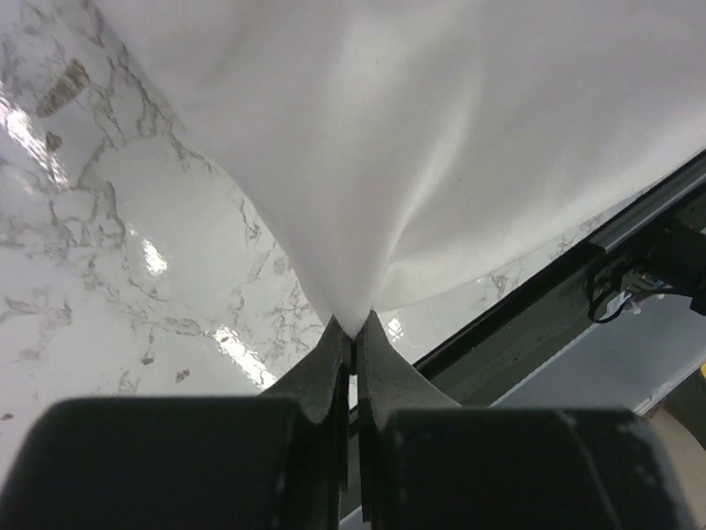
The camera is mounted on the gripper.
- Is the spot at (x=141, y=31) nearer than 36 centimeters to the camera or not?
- yes
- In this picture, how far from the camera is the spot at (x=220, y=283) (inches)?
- 9.7 inches
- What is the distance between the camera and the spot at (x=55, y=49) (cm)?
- 16.1 centimeters
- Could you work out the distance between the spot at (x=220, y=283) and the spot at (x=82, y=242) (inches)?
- 2.8 inches
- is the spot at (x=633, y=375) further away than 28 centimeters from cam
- yes
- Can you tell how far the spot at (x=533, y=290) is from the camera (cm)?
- 41.7 centimeters
